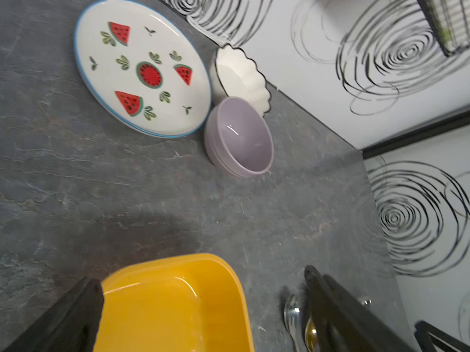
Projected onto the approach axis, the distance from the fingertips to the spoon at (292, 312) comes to 168 mm.
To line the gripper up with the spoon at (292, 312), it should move 134 mm right and 294 mm down.
